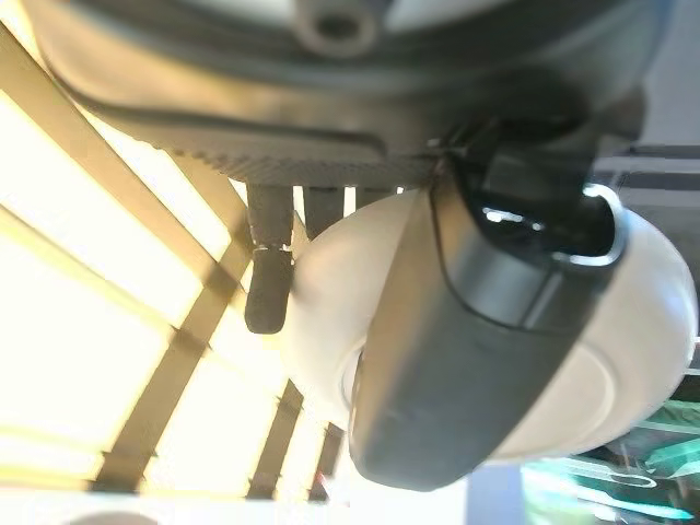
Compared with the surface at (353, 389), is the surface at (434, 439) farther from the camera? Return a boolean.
False
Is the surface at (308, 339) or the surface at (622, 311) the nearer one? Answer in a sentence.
Between the surface at (308, 339) and the surface at (622, 311), the lens is nearest to the surface at (622, 311).
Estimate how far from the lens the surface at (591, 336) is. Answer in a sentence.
From the viewpoint of this photo, the surface at (591, 336) is 8.2 cm away.
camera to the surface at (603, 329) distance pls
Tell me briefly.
The surface at (603, 329) sits 8.1 cm from the camera.
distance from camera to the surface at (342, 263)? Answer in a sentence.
The surface at (342, 263) has a depth from the camera of 9.5 cm.
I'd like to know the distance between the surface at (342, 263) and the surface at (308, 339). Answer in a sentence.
The surface at (342, 263) and the surface at (308, 339) sit about 3.0 cm from each other.
